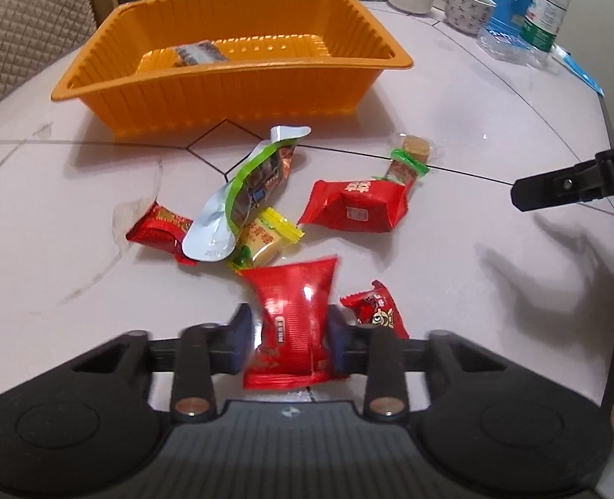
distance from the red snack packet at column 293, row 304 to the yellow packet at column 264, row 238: 6cm.
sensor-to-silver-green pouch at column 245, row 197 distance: 17cm.
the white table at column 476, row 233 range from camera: 22cm.
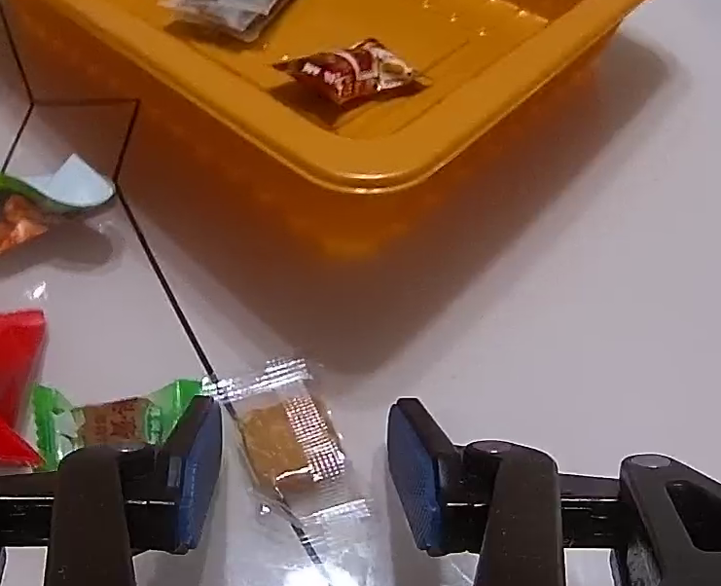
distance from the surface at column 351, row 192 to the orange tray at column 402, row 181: 1cm.
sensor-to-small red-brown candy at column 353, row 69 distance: 25cm.
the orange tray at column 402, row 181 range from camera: 14cm.
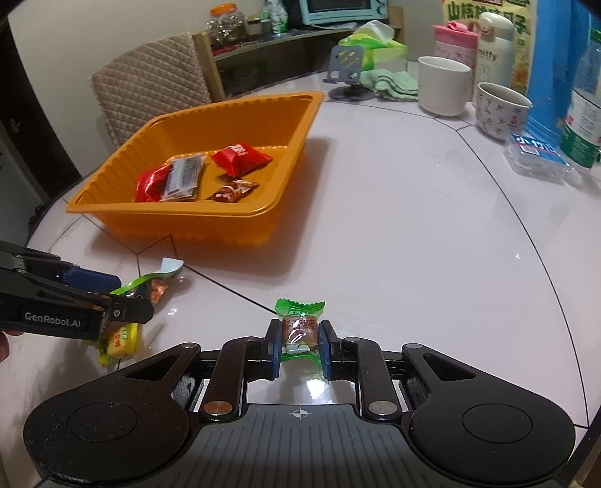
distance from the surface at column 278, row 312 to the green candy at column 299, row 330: 2cm.
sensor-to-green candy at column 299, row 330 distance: 14cm.
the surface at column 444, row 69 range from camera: 29cm.
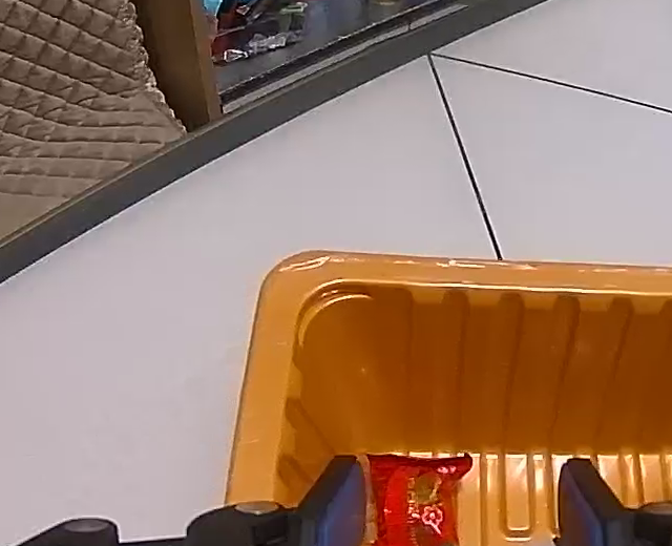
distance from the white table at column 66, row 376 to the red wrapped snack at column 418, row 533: 14cm.
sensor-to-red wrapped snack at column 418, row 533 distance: 22cm.
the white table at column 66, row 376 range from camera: 28cm.
